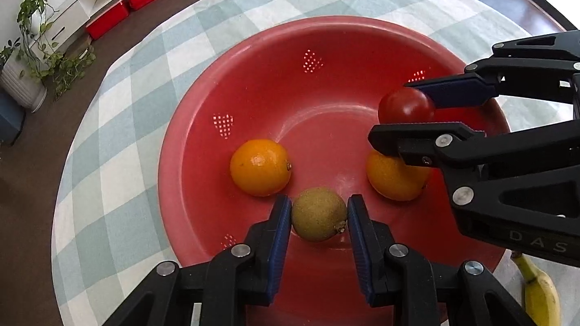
Side to side, the width of the orange @ 259,167 is about 0.037 meters.
From the orange @ 259,167 to the green-and-white checked cloth @ 116,165 it is 0.157 meters.
The range from the camera to the red colander bowl @ 304,84 is 0.185 meters.
Measured in 3D, the distance from the red colander bowl @ 304,84 to the tomato @ 406,104 is 0.086 meters.
